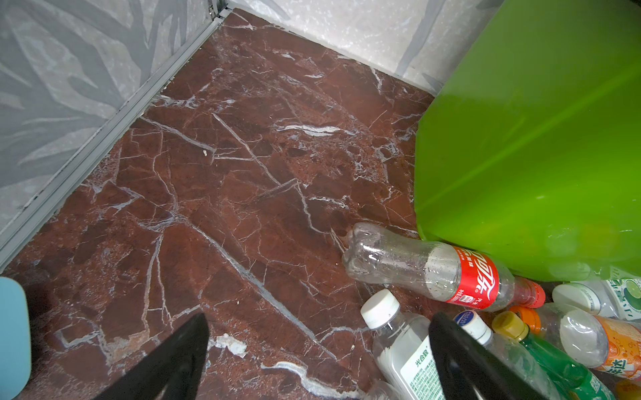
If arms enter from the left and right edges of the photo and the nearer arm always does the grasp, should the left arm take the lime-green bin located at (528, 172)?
no

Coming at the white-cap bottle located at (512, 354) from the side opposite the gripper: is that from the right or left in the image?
right

